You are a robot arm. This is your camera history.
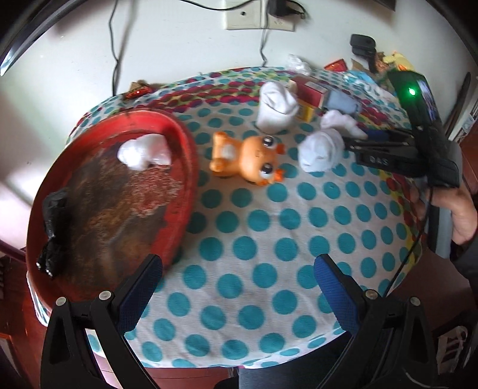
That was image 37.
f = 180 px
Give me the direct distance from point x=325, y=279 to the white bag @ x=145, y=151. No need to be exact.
around 22 cm

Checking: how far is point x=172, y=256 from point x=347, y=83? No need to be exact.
around 56 cm

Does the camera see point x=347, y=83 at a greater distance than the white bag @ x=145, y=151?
yes

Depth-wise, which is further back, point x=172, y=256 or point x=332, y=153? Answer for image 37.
point x=332, y=153

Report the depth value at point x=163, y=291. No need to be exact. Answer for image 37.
around 16 cm

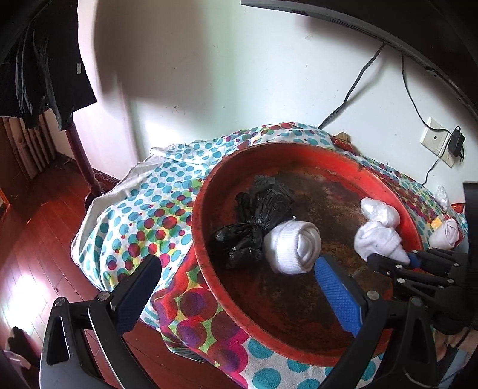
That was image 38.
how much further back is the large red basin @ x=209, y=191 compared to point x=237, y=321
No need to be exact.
around 9 cm

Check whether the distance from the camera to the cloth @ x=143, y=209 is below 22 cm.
no

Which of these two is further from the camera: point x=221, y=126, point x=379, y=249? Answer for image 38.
point x=221, y=126

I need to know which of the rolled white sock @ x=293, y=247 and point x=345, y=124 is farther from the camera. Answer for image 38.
point x=345, y=124

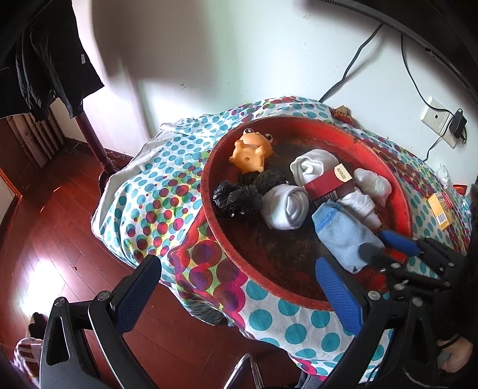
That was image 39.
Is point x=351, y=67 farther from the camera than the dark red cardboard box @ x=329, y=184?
yes

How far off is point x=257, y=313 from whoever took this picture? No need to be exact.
around 17 cm

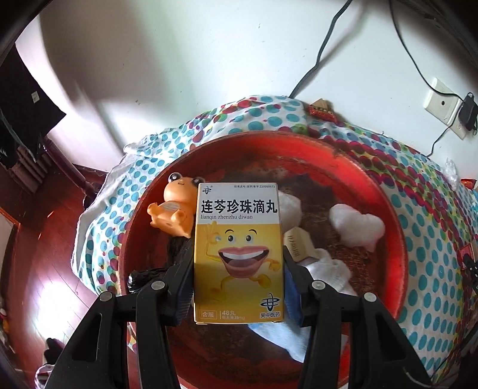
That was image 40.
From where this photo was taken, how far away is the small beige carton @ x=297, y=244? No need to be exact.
around 14 cm

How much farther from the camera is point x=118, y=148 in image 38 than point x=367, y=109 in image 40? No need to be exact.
50 cm

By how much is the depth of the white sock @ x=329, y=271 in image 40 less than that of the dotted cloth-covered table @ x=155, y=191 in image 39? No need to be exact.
23 cm

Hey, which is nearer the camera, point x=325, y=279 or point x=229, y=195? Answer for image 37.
point x=325, y=279

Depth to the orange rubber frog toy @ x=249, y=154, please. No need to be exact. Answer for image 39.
around 23 cm

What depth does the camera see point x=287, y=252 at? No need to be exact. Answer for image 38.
around 15 cm

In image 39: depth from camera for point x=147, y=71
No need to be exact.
around 49 cm

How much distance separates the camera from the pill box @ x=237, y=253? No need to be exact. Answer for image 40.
around 10 cm

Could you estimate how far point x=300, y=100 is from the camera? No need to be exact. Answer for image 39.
around 38 cm

